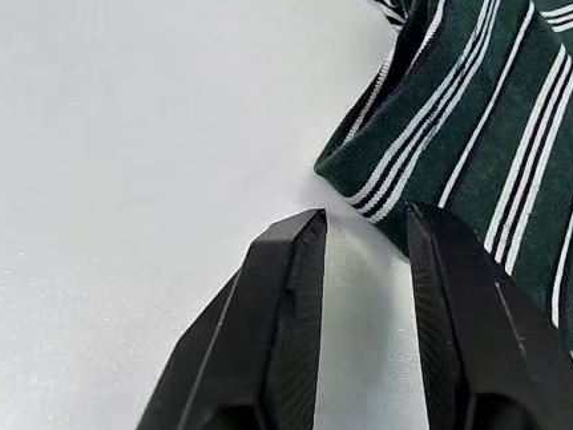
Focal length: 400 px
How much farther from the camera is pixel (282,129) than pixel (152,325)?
2.2 centimetres
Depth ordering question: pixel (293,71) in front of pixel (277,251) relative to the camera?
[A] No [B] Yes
A
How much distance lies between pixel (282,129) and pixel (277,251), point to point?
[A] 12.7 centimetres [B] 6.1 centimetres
B
